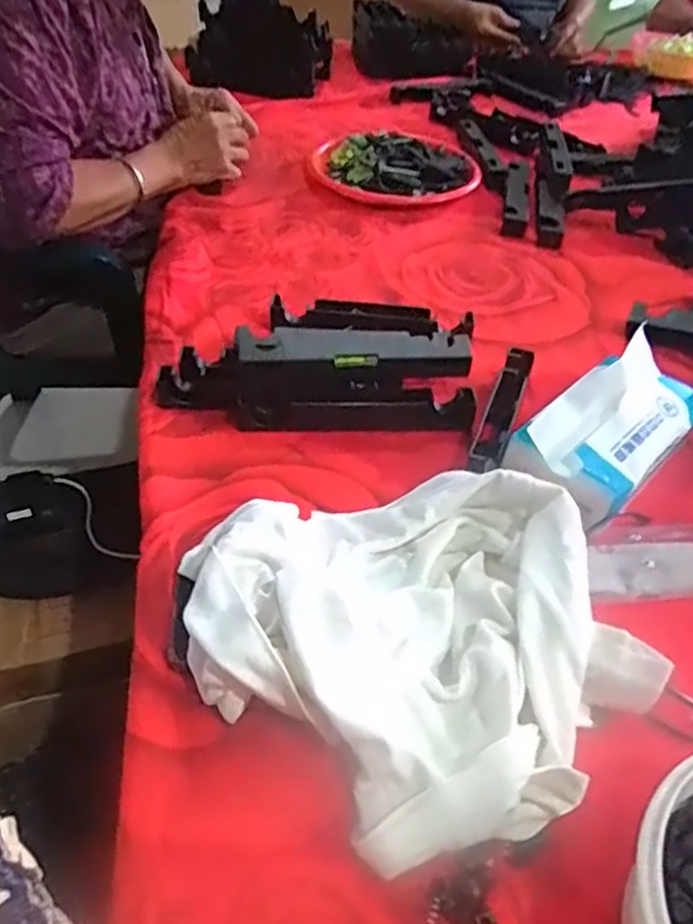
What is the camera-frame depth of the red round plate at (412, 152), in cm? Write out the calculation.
Opposite edges: (311, 170), (479, 170)
Real size across the view ≈ 22.8 cm
Size in the image = 479 - 311 = 168 px
Focal length ≈ 720 px
Distance from the camera = focal length * real size / size in the image = 720 * 22.8 / 168 = 97.7 cm
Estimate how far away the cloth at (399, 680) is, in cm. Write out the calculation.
Opposite edges: (254, 500), (462, 851)
Real size across the view ≈ 24.7 cm
Size in the image = sqrt((462 - 254)^2 + (851 - 500)^2) = 408 px
Distance from the camera = focal length * real size / size in the image = 720 * 24.7 / 408 = 43.6 cm
